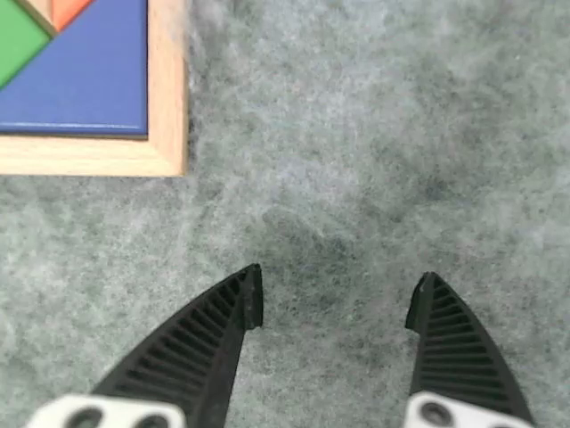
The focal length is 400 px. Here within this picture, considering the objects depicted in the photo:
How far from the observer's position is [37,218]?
123 millimetres

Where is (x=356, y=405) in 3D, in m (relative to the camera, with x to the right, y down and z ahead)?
(0.021, 0.063, 0.134)

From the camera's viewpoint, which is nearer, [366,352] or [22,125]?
[22,125]

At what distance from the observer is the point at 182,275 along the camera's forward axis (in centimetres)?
12.7

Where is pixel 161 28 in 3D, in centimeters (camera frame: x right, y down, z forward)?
(-3.7, -5.2, 11.4)

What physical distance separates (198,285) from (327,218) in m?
0.046

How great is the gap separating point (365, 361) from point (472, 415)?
0.063m

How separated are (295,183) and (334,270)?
31mm

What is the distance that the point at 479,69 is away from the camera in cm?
13.0

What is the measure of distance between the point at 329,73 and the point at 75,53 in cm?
7.3

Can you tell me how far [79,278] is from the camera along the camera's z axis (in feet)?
0.409

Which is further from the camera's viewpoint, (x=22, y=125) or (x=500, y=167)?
(x=500, y=167)

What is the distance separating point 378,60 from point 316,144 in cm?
3.3

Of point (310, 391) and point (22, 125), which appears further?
point (310, 391)

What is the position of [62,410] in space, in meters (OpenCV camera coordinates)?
(-0.040, 0.034, 0.069)

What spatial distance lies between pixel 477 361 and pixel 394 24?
0.100 meters

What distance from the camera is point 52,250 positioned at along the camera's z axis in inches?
4.87

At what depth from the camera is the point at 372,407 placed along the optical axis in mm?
134

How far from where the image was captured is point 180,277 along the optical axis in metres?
0.127

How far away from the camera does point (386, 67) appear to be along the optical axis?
0.127 m

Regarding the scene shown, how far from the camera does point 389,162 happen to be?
129 mm
